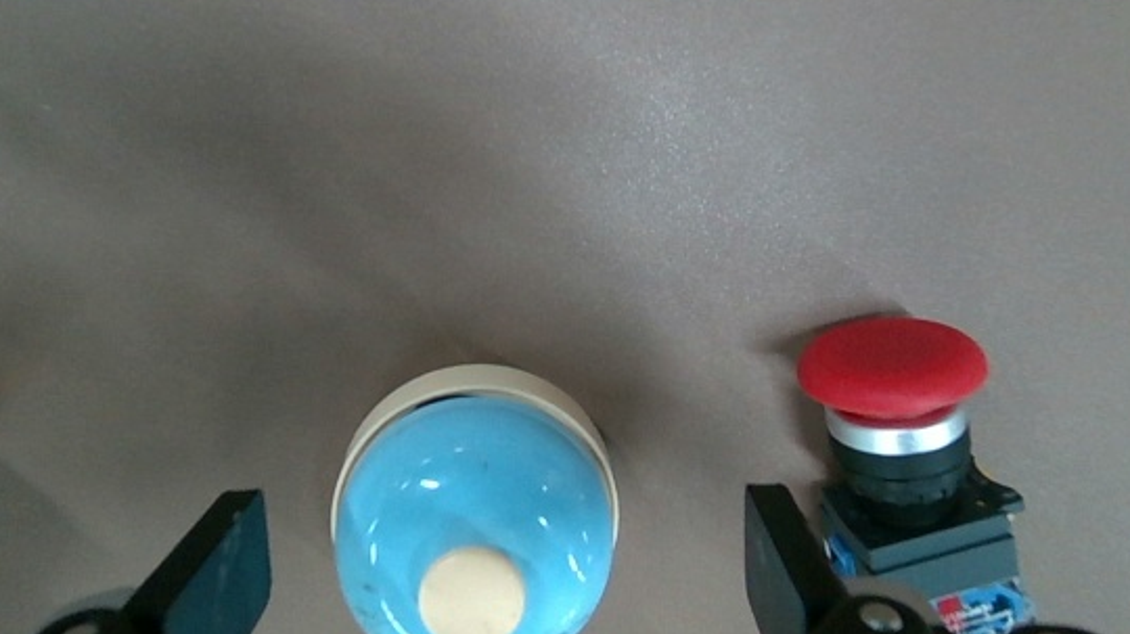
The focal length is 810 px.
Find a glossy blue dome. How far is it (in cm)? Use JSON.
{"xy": [467, 473], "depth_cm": 15.6}
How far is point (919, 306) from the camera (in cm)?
19.0
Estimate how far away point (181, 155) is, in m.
0.173
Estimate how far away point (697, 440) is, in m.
0.191
